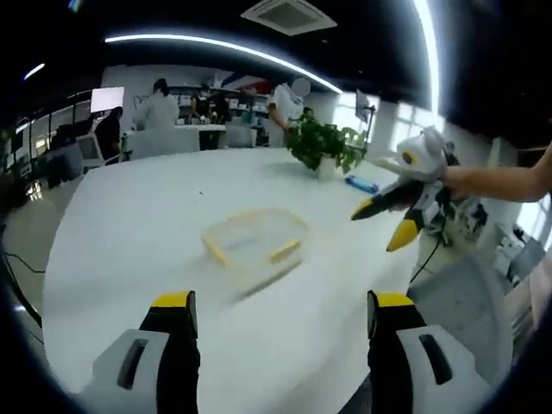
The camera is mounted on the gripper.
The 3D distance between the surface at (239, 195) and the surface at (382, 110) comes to 191.7 inches.
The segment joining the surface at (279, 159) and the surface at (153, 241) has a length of 36.3 inches.
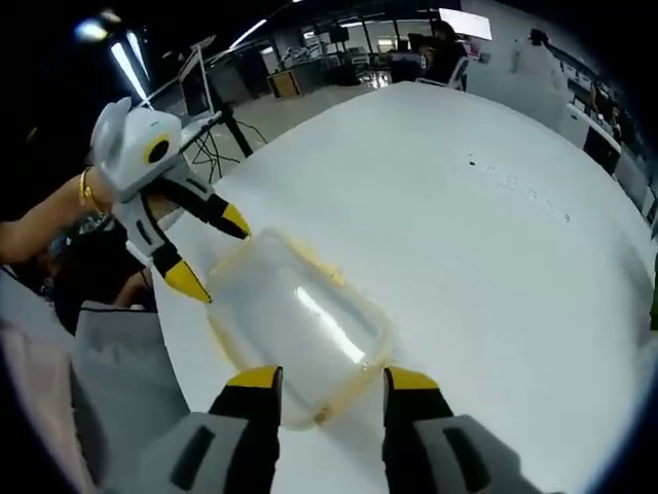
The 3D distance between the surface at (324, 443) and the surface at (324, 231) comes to 10.2 inches.
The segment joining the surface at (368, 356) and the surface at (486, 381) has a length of 5.0 inches.
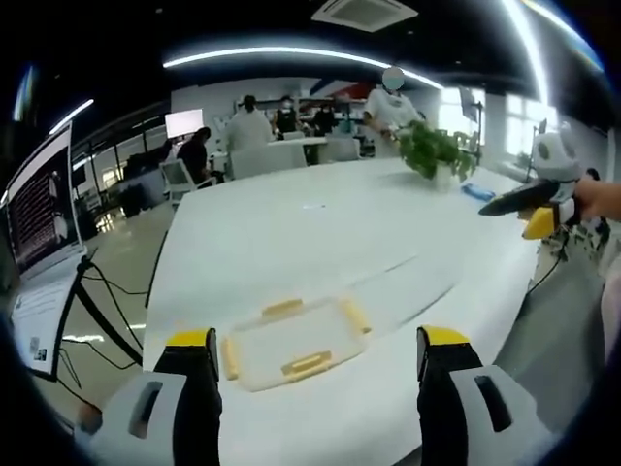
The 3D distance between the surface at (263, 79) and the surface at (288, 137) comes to 74.4 inches.
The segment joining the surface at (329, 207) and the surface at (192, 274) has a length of 17.4 inches.
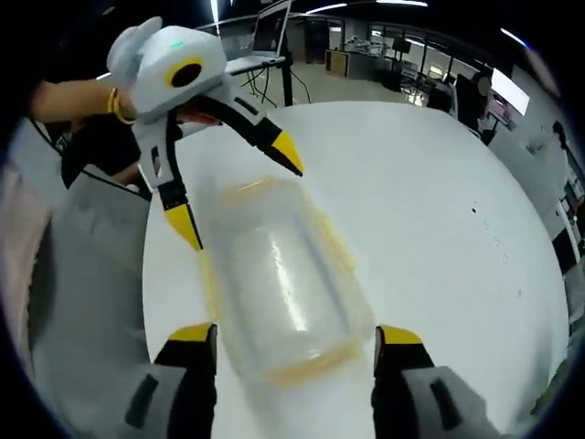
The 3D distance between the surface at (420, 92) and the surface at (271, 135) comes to 193.0 inches.
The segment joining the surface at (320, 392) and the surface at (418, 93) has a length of 200.3 inches.
